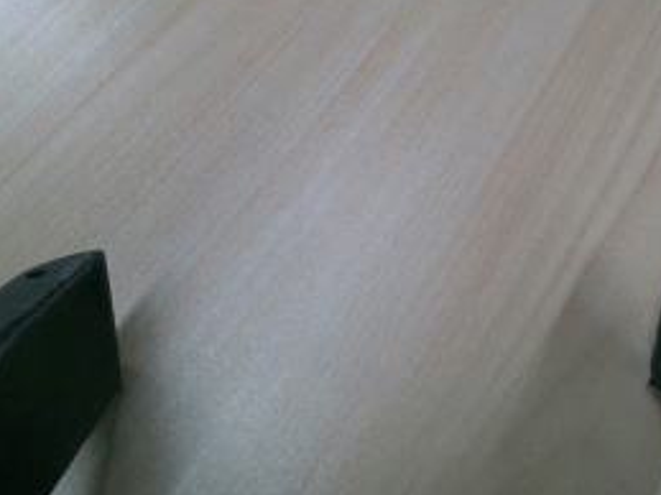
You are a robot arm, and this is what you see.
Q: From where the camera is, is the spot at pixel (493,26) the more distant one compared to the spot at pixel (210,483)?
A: yep
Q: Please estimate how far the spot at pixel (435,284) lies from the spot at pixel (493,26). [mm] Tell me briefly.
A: That's roughly 71 mm.
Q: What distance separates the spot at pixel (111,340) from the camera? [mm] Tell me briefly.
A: The camera is 89 mm from the spot at pixel (111,340).
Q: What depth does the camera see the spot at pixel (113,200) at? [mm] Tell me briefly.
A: Around 114 mm.
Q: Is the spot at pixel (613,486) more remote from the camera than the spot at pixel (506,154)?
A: nope
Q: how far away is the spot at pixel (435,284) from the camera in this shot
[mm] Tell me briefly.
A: The camera is 106 mm from the spot at pixel (435,284).
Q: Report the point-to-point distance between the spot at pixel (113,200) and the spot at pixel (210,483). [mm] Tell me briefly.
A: Around 59 mm, point to point.
